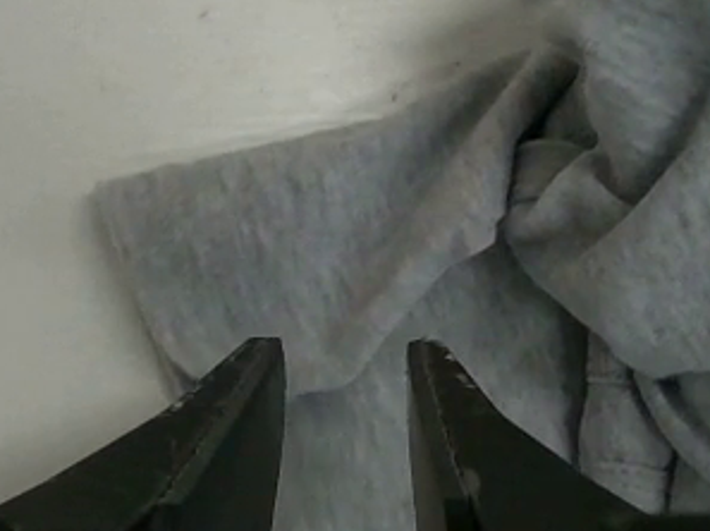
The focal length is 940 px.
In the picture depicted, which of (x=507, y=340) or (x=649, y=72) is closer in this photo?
(x=649, y=72)

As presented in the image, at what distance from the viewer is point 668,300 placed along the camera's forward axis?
16.4cm

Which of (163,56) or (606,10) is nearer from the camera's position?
(606,10)

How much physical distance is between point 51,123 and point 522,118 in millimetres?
96

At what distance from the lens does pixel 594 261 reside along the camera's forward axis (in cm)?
16.6

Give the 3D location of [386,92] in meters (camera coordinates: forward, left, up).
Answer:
(0.203, -0.007, 0.038)

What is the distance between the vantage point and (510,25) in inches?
8.25

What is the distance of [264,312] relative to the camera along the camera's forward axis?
0.615 ft

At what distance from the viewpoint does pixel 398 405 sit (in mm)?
196

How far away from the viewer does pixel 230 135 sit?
0.196 meters

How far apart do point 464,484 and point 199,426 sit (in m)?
0.033

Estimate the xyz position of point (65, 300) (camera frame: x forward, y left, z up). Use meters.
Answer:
(0.187, 0.058, -0.007)

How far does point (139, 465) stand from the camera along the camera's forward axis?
0.307ft

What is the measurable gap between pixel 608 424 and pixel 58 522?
0.136m

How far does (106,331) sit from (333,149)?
59 millimetres

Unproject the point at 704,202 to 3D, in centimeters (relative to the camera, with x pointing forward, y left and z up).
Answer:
(15.6, -5.9, 1.1)

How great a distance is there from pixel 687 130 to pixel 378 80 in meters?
0.071

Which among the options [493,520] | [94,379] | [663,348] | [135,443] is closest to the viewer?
[493,520]

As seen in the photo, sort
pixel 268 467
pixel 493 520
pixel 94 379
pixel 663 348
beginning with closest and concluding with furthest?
pixel 493 520
pixel 268 467
pixel 663 348
pixel 94 379

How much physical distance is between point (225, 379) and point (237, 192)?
71mm

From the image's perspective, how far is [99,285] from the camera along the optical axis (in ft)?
0.618

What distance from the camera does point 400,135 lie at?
0.197 meters

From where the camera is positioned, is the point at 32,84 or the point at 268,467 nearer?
the point at 268,467
